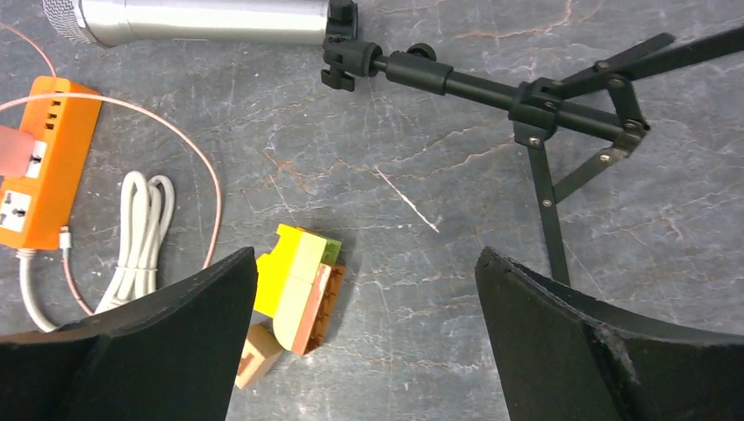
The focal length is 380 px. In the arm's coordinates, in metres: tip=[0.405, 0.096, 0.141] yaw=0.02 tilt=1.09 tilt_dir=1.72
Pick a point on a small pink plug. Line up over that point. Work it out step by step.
Small pink plug: pixel (17, 140)
Spot straight below the gripper: (410, 267)
Offset right in the picture ≈ -0.339 m
Offset up in the picture ≈ 0.111 m
Picture right, in the arm's axes = (cos(yaw), sin(yaw)) = (cos(0.02), sin(0.02)) = (1.000, 0.020)
Picture up, in the arm's axes = (-sin(yaw), cos(yaw)) = (-0.020, 1.000)
Move = offset right × picture right + offset up × picture up = -0.339 × (1.000, 0.020) + 0.111 × (-0.020, 1.000) = (-0.341, 0.104) m
Target = tip + move = (0.405, 0.096) + (-0.341, 0.104) = (0.064, 0.200) m
Length of the move = √((-0.341)² + 0.104²) = 0.357 m
Lined up to begin with (within 0.02 m)? 0.357 ≥ 0.02, so no
